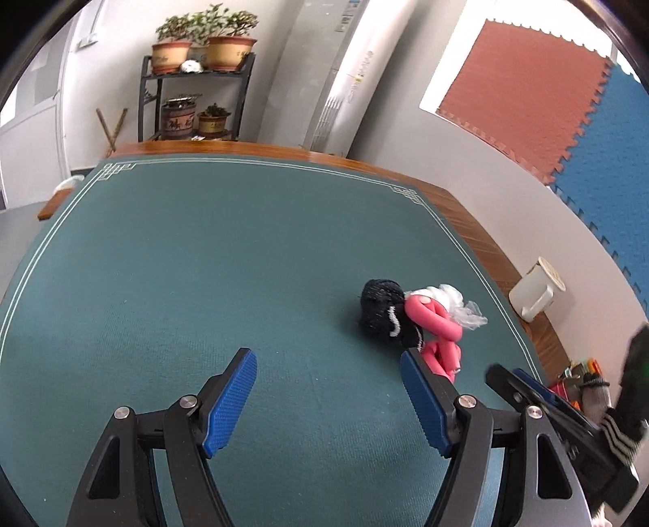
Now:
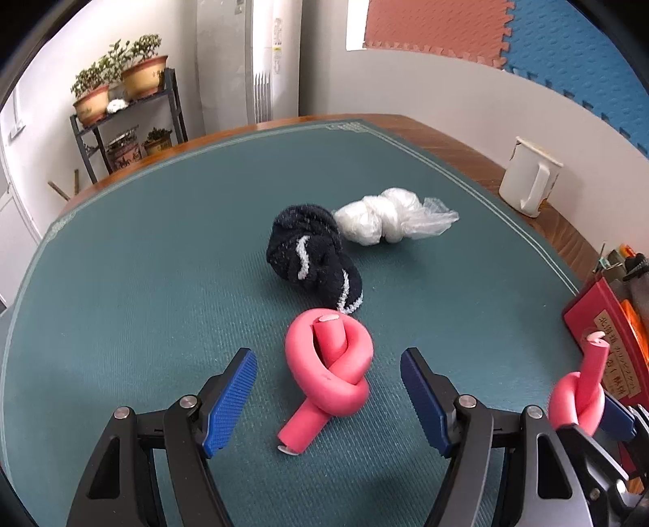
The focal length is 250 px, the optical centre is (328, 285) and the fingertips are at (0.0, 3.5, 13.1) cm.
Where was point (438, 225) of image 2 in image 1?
[472, 324]
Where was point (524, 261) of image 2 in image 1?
[512, 357]
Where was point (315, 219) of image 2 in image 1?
[397, 295]
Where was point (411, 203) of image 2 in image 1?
[460, 302]
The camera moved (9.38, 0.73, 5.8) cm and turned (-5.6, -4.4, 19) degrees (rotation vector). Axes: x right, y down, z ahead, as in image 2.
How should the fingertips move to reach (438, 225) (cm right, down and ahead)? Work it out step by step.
Same point in image 1: (472, 324)
Lens distortion: too large to triangulate
Depth by eye ≈ 16.4 cm
Right of the camera ≈ 7.9 cm
Down from the camera ≈ -4.3 cm
From the fingertips = (right, down, depth) − fingertips = (7.9, -4.3, 16.4) − (0.0, 3.5, 13.1) = (7.9, -7.8, 3.3) cm
If I closed now, would that point be between the fingertips? no
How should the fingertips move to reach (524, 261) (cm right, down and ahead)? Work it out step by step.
Same point in image 1: (512, 357)
Lens distortion: too large to triangulate
Depth by eye ≈ 20.4 cm
Right of the camera ≈ 20.8 cm
Down from the camera ≈ -2.5 cm
From the fingertips = (right, down, depth) − fingertips = (20.8, -2.5, 20.4) − (0.0, 3.5, 13.1) = (20.8, -6.0, 7.3) cm
If I closed now, would that point be between the fingertips? no
